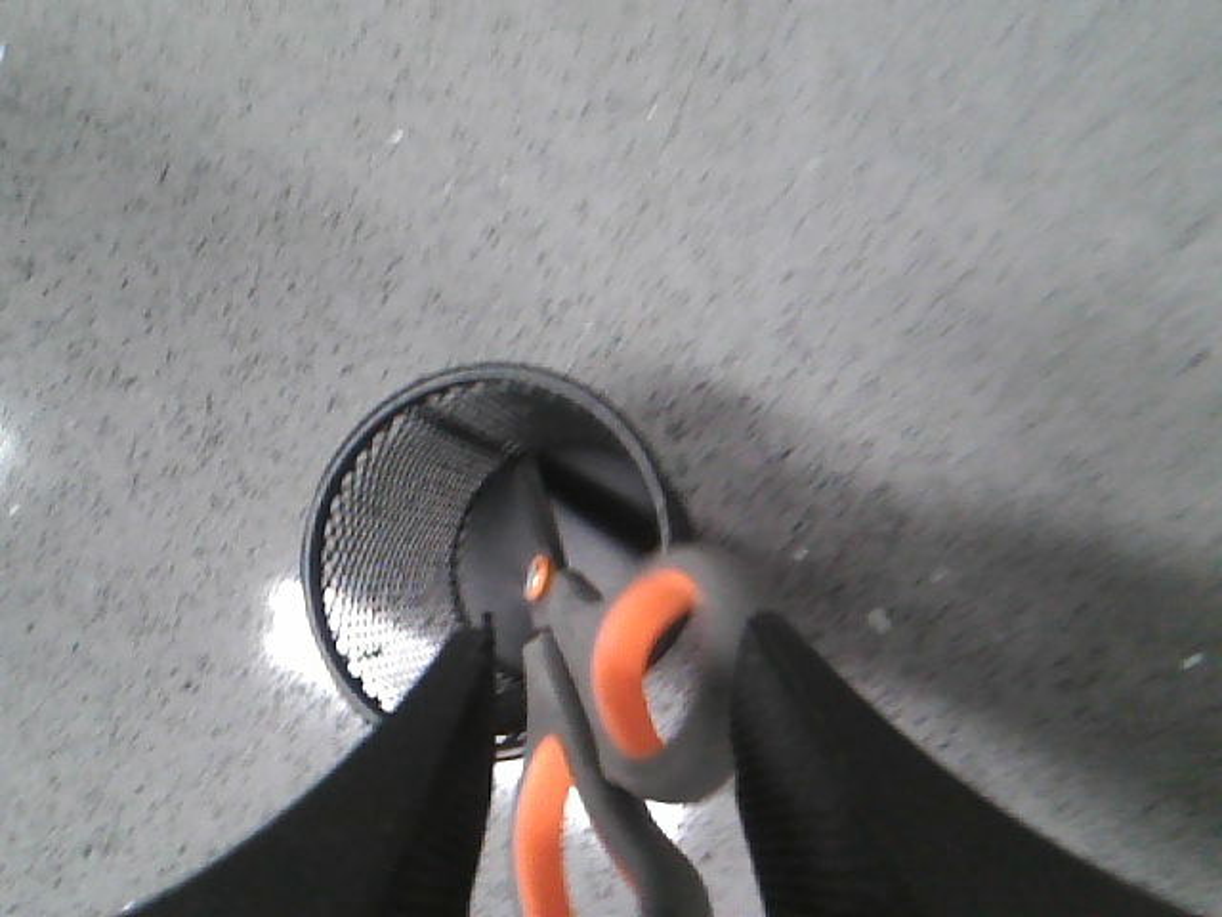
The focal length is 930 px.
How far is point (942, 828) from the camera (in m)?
0.07
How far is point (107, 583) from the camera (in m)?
0.33
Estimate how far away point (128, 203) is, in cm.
35.6
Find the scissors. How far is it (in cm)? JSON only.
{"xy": [592, 650], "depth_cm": 15.4}
